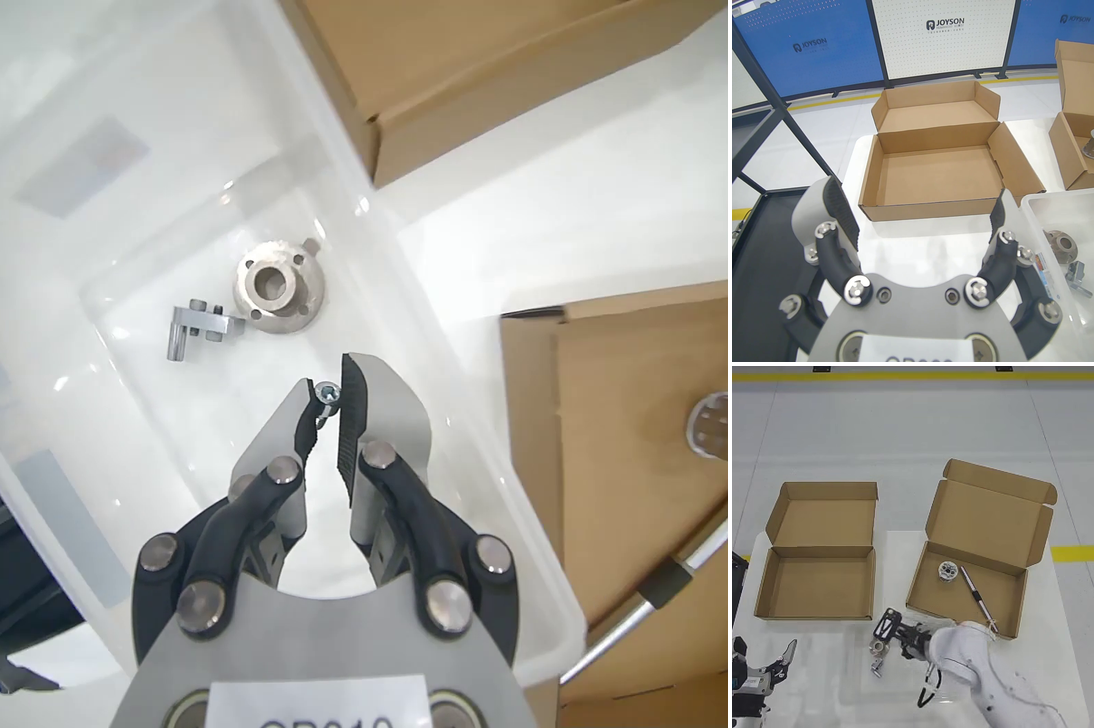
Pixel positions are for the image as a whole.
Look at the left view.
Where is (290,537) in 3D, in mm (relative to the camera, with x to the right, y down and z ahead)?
(-21, 48, 90)

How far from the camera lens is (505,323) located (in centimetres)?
20.4

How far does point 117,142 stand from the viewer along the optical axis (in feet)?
0.65

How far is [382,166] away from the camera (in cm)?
16.5

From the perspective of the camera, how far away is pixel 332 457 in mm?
227

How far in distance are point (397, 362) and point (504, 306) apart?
78 mm

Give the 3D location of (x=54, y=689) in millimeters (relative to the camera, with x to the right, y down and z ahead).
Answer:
(-576, 613, 513)

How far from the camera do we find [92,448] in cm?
22.3

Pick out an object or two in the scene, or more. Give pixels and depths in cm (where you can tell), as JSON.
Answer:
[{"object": "small grey bracket", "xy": [206, 322], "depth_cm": 19.3}, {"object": "clear plastic bin", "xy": [430, 325]}, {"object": "round metal flange", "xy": [280, 286], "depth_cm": 19.8}, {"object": "small screw", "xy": [327, 399], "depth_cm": 12.1}]

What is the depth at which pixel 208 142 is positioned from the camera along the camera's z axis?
7.79 inches

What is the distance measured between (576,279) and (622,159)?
0.08 metres

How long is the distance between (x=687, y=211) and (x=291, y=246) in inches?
10.03

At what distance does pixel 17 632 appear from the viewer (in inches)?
18.52

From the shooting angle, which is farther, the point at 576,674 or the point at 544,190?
the point at 576,674

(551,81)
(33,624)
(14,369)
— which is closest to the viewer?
(551,81)

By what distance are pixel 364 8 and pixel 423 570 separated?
29.1cm

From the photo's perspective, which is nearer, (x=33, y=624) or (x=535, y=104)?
(x=535, y=104)

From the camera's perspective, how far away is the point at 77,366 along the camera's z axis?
21.6 centimetres
